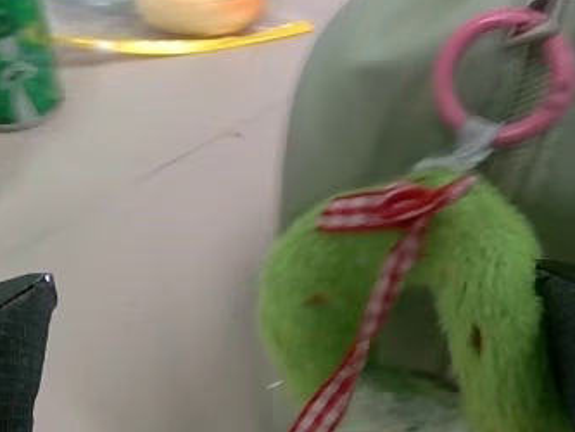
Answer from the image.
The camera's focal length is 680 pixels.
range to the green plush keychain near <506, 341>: 9.1 centimetres
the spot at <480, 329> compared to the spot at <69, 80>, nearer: the spot at <480, 329>
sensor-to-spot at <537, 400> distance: 9.1 centimetres
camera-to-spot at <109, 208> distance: 32.6 centimetres
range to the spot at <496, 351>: 9.1 centimetres
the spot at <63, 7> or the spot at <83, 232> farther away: the spot at <63, 7>
